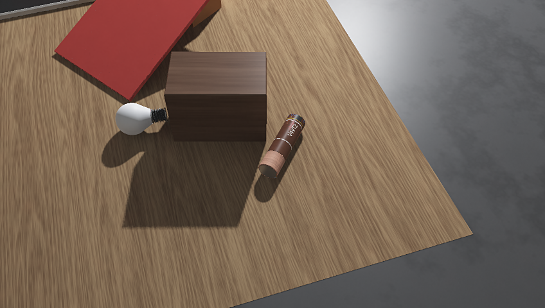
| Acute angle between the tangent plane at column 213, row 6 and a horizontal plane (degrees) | 90° |
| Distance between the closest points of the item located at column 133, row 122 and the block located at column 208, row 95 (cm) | 0.6 cm |
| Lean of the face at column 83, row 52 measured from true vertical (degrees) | 68° |
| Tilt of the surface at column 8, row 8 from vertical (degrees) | 90° |
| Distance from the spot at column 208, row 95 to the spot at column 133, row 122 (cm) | 8.1 cm |
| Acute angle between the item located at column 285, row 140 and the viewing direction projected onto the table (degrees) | 23° |
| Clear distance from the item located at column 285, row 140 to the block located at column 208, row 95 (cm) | 0.9 cm |
